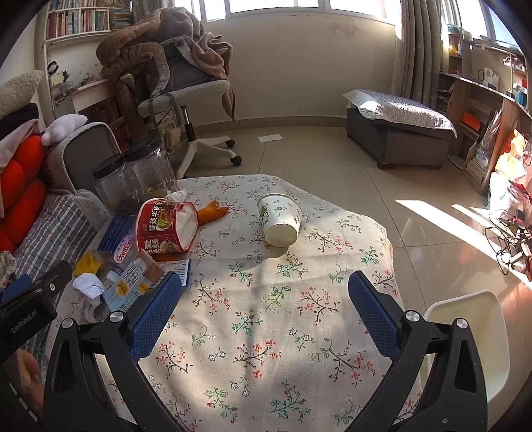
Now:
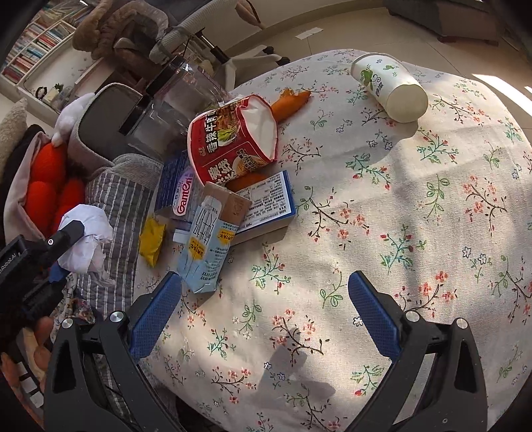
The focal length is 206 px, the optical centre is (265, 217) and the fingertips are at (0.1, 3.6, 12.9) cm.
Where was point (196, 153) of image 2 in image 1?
[141, 227]
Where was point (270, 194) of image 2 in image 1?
[177, 270]
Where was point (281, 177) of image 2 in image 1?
[186, 263]
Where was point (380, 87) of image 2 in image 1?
[265, 222]
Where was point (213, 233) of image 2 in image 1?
[136, 282]
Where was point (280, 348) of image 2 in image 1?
[161, 365]
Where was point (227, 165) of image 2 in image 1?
[157, 243]
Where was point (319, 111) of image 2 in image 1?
[228, 225]
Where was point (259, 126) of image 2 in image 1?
[184, 226]
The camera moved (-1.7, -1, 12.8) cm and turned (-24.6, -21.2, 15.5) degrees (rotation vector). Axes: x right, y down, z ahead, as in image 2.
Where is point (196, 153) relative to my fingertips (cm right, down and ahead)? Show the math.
Same point in image 1: (141, 227)
Lens distortion: too large to triangulate
Estimated depth ≈ 22.6 cm
Right of the camera ≈ -8.2 cm
Down from the camera ≈ -7.6 cm
From the fingertips = (right, down, depth) − fingertips = (-8.2, -7.6, 22.6) − (0.1, 3.6, 12.9) = (-8.3, -11.2, 9.7) cm
Between the fingers? no
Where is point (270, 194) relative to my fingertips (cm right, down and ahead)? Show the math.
Same point in image 1: (177, 270)
Lens distortion: small
Corrected for the turn = (177, 270) rotated by (24.6, 21.2, -15.5) degrees = (263, 189)
Parallax in x = 263 − 270 = -7 px, too small to triangulate
Estimated depth ≈ 21.2 cm
Right of the camera = (x − centre x) × depth / focal length = (270 − 265) × 21.2 / 206 = 0.5 cm
Down from the camera = (y − centre y) × depth / focal length = (194 − 217) × 21.2 / 206 = -2.4 cm
From the fingertips = (right, down, depth) − fingertips = (0.5, -2.4, 21.2) − (0.1, 3.6, 12.9) = (0.4, -6.0, 8.3) cm
Between the fingers? no
